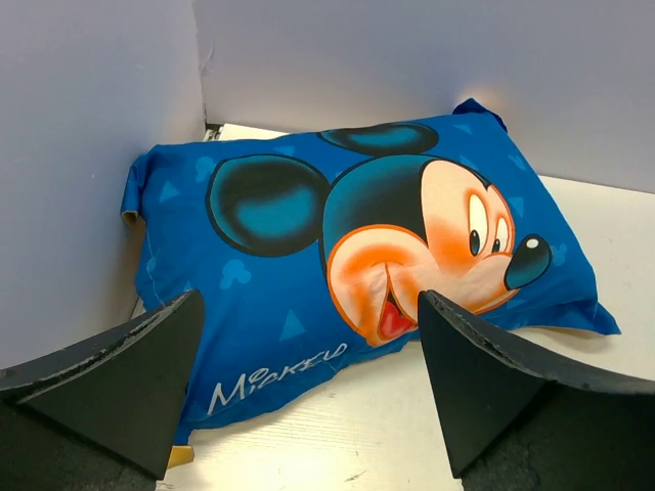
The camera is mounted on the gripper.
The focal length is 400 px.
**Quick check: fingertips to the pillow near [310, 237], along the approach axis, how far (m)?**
0.225 metres forward.

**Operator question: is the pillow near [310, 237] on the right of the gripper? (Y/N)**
N

